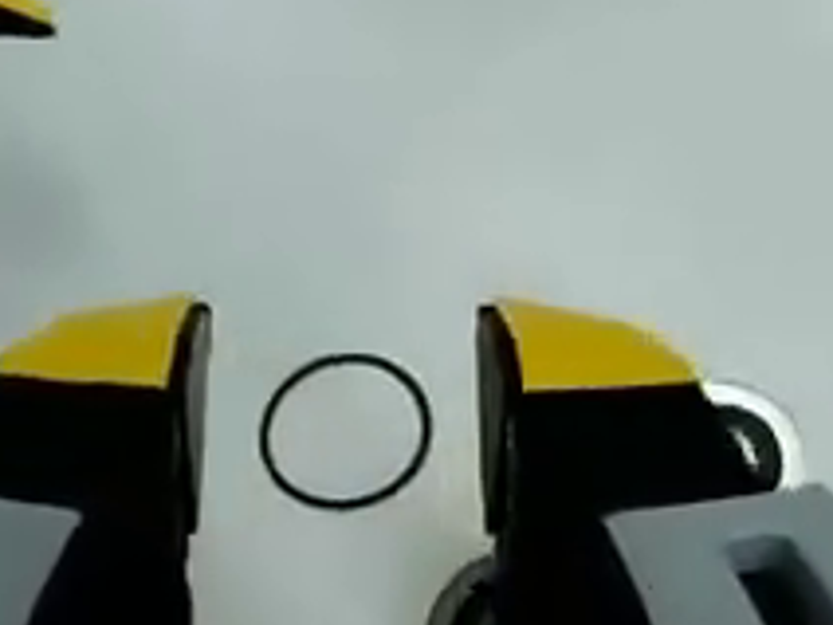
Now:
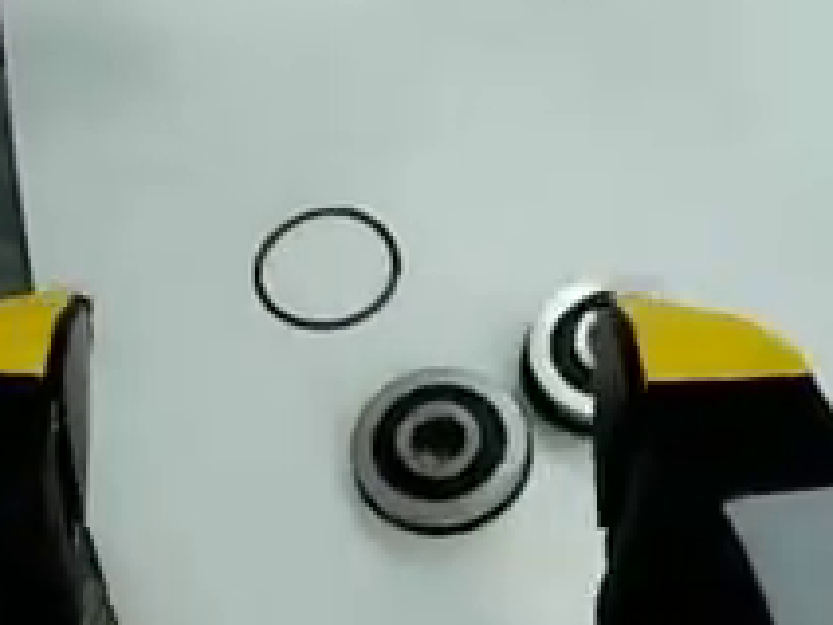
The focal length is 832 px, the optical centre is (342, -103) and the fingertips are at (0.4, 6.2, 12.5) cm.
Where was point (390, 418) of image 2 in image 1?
[470, 609]
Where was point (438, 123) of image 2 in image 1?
[393, 203]
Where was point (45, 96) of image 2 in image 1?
out of view
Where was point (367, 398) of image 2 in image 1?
[436, 589]
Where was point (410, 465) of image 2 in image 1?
out of view
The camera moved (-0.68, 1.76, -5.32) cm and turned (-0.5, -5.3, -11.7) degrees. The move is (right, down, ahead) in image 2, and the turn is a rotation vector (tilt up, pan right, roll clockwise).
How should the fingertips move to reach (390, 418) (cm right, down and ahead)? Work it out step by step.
In image 1: (470, 609)
Lens distortion: too large to triangulate
Depth by eye ≈ 16.7 cm
Right of the camera ≈ 1.1 cm
Down from the camera ≈ 12.2 cm
From the fingertips = (right, down, depth) - fingertips = (1.1, 12.2, 16.7) - (0.4, 6.2, 12.5) = (0.7, 6.0, 4.2) cm
Is that point where the fingertips would close? no
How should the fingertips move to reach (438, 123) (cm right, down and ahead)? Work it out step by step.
In image 1: (393, 203)
Lens distortion: too large to triangulate
Depth by eye ≈ 26.8 cm
Right of the camera ≈ 3.2 cm
Down from the camera ≈ 7.5 cm
From the fingertips = (right, down, depth) - fingertips = (3.2, 7.5, 26.8) - (0.4, 6.2, 12.5) = (2.8, 1.3, 14.3) cm
Is that point where the fingertips would close? no
